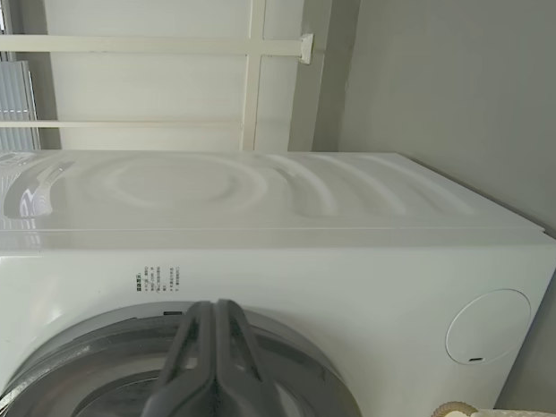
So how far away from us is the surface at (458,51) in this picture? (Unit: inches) The surface at (458,51) is at a depth of 28.6 in.
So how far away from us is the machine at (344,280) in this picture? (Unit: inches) The machine at (344,280) is at a depth of 18.1 in.
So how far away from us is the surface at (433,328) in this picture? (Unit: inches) The surface at (433,328) is at a depth of 20.3 in.
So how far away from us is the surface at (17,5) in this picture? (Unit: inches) The surface at (17,5) is at a depth of 37.4 in.
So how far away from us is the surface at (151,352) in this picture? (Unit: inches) The surface at (151,352) is at a depth of 15.5 in.
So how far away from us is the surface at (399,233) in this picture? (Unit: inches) The surface at (399,233) is at a depth of 18.5 in.
